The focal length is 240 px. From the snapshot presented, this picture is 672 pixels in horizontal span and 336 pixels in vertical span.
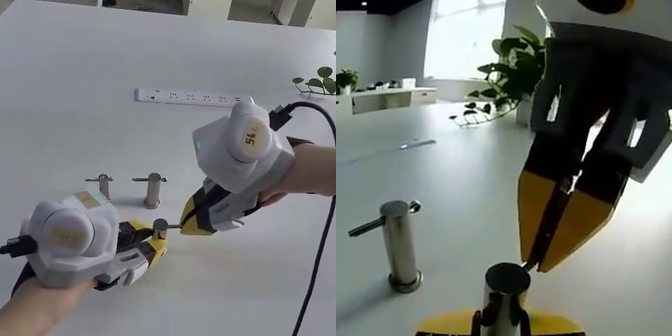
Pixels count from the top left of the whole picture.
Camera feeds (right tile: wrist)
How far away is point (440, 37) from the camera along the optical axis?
3.745 m

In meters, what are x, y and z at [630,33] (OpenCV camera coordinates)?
(0.060, -0.067, 0.092)

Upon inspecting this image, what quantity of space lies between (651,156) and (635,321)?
5.19 inches

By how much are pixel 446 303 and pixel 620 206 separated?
0.284 meters

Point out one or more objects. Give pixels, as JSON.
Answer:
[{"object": "pin", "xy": [530, 264]}]

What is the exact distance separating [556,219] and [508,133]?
0.576m

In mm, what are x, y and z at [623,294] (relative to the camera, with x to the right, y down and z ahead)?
(103, 102, 166)

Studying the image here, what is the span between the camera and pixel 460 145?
52.2 cm

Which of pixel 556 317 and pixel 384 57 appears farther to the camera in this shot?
pixel 384 57

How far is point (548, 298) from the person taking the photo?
16.0 centimetres

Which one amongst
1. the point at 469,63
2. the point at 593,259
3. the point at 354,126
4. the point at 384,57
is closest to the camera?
the point at 593,259

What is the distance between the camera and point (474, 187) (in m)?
0.327

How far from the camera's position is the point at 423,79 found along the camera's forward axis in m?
4.138

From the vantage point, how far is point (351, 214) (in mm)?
227

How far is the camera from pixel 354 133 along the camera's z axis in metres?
0.566

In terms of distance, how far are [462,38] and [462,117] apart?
3287 millimetres

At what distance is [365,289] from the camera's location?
141mm

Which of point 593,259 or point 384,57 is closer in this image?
point 593,259
